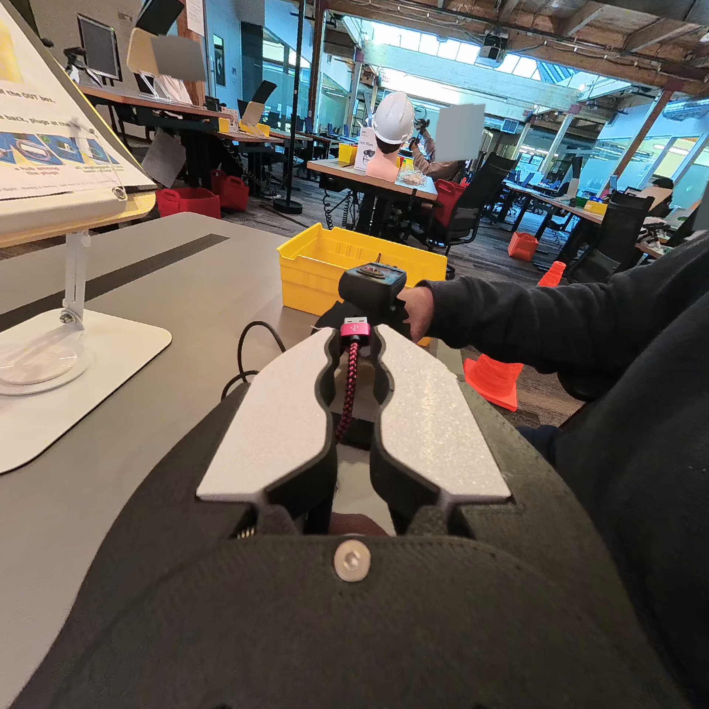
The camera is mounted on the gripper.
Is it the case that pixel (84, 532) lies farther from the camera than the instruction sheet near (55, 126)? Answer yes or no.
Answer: no
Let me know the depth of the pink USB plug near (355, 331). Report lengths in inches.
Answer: 5.5 in
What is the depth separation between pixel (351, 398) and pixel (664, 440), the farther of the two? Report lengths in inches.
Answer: 4.0 in
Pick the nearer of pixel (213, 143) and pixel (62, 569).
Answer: pixel (62, 569)
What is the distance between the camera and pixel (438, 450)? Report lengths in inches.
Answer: 2.8 in
